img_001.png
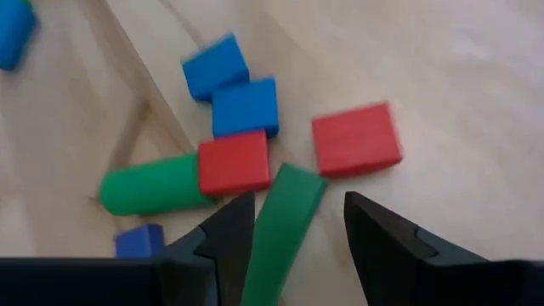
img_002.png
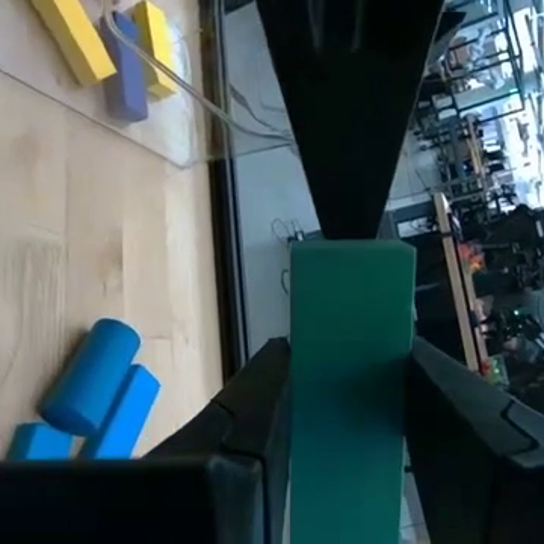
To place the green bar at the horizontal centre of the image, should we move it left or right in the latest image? left
